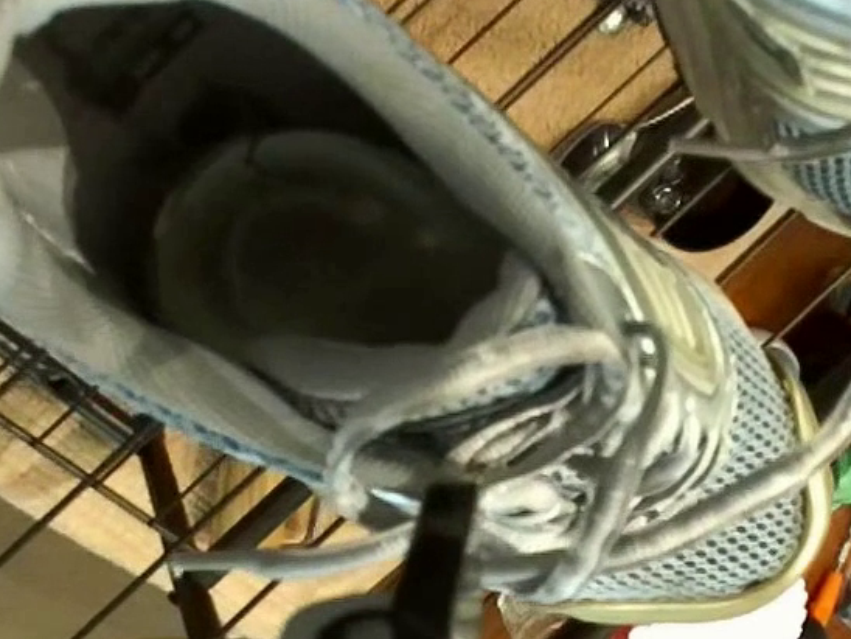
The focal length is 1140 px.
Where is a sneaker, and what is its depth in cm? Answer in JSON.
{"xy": [238, 202], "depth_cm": 20.7}
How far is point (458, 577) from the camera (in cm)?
13.0
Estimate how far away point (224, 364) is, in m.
0.177
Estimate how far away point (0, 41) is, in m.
0.133
